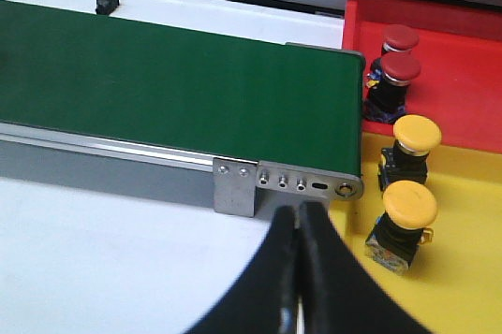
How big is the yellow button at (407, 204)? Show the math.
True size ≈ 3.6 cm
Edges: (384, 204), (436, 204)
Apparent size = 436 - 384 = 52 px
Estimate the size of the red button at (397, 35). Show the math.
True size ≈ 3.5 cm
Edges: (383, 32), (417, 41)
Apparent size = sqrt((417 - 383)^2 + (41 - 32)^2) = 35 px
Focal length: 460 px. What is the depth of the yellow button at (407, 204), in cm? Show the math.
Distance from the camera = focal length * true size / apparent size = 460 * 3.6 / 52 = 31.8 cm
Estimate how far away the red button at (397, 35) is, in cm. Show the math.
Distance from the camera = focal length * true size / apparent size = 460 * 3.5 / 35 = 46.0 cm
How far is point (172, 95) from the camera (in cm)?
38.1
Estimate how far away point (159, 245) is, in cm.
36.3
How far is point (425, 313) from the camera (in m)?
0.339
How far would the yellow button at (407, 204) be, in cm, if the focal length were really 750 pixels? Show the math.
Distance from the camera = focal length * true size / apparent size = 750 * 3.6 / 52 = 51.9 cm
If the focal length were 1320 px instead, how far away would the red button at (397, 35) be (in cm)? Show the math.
Distance from the camera = focal length * true size / apparent size = 1320 * 3.5 / 35 = 132.0 cm
